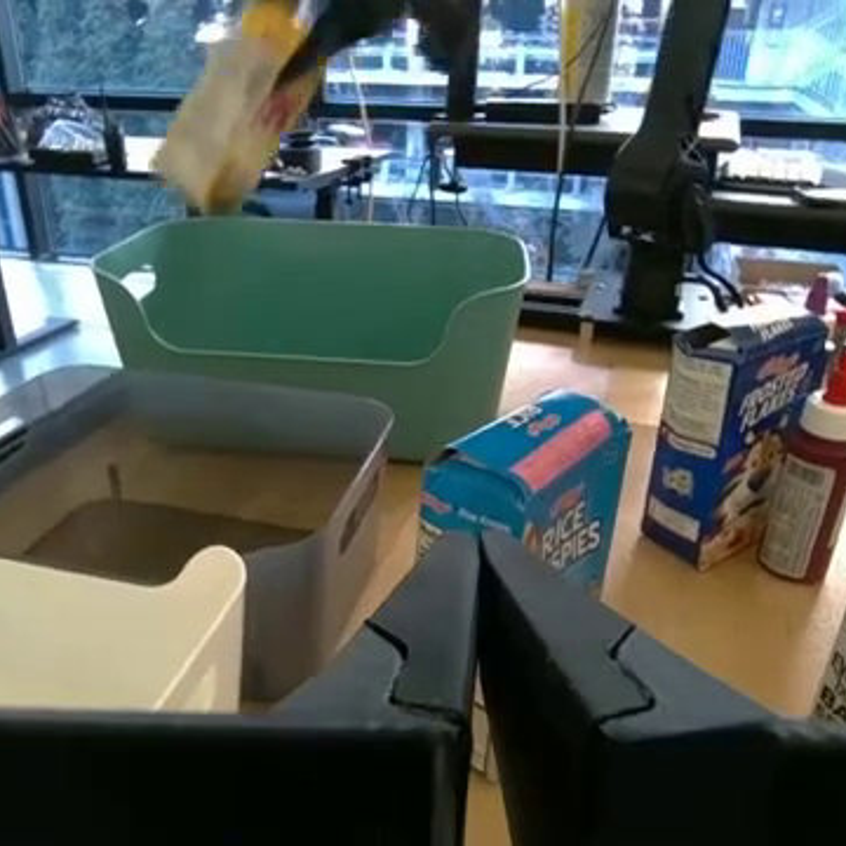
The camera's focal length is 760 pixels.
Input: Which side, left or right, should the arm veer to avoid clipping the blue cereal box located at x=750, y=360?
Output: left
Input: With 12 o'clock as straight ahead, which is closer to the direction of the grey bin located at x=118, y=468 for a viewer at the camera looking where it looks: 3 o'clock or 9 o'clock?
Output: 9 o'clock
